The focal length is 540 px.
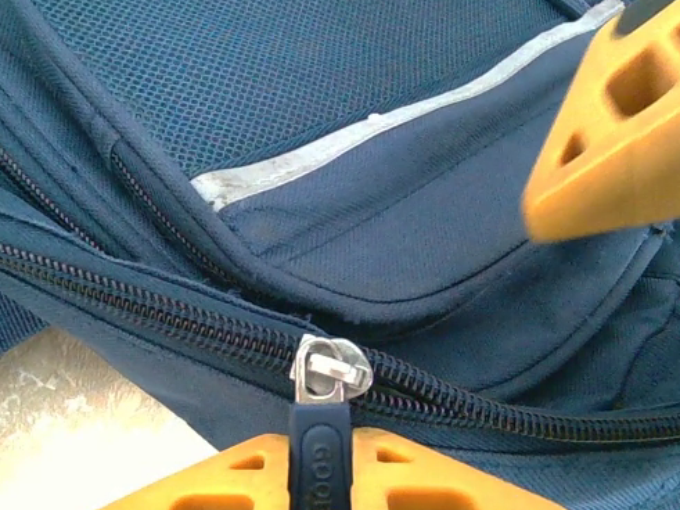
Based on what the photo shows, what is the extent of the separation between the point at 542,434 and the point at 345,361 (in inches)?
1.78

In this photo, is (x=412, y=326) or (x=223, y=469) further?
(x=412, y=326)

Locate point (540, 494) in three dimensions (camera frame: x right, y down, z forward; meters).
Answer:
(0.041, 0.049, 0.112)

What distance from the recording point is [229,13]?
15.1 centimetres

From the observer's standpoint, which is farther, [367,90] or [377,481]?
[367,90]

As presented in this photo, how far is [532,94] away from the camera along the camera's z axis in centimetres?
18.9

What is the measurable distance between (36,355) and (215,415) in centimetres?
7.8

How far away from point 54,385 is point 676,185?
0.564 feet

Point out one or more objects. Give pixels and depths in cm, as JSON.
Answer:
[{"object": "silver slider", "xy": [330, 370], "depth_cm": 8.5}]

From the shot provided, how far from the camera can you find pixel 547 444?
11.2cm

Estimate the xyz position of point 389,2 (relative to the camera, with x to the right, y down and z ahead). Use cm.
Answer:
(1.6, -8.3, 17.9)

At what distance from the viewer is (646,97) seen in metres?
0.100

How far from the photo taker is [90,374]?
168 mm

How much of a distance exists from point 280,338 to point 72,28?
0.316 feet

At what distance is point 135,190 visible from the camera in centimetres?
11.7

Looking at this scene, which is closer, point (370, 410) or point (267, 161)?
point (370, 410)

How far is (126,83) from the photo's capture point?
0.128 metres

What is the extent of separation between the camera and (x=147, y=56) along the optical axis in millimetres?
135
